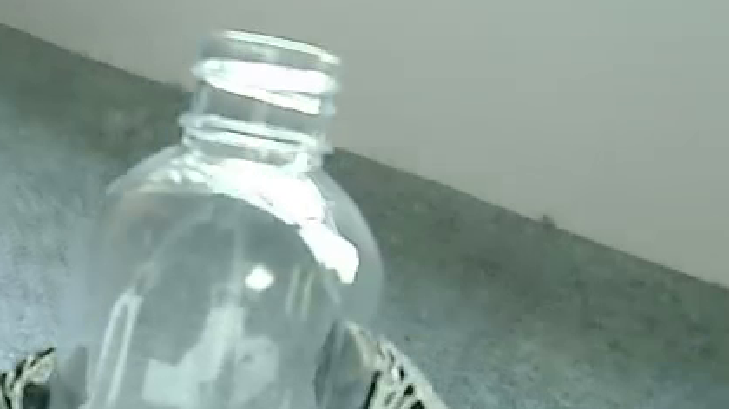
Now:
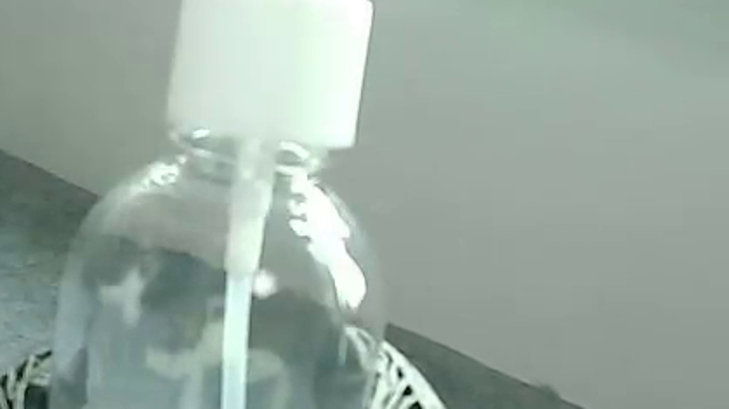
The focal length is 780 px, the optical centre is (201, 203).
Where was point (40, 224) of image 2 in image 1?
[29, 93]
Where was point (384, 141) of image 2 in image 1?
out of view
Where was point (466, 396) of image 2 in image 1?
[465, 234]
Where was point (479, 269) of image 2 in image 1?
[480, 107]
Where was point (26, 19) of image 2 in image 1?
out of view
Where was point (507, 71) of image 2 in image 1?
out of view
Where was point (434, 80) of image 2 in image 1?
out of view
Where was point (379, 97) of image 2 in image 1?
out of view
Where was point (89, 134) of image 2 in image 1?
out of view
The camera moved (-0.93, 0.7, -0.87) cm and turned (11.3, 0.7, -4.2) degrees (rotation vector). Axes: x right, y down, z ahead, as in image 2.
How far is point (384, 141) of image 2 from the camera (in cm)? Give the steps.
Match in image 1: out of view, so can't triangulate
Depth by eye ≈ 46.8 cm
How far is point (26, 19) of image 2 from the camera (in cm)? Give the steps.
Match in image 1: out of view, so can't triangulate
Depth by eye ≈ 57.8 cm
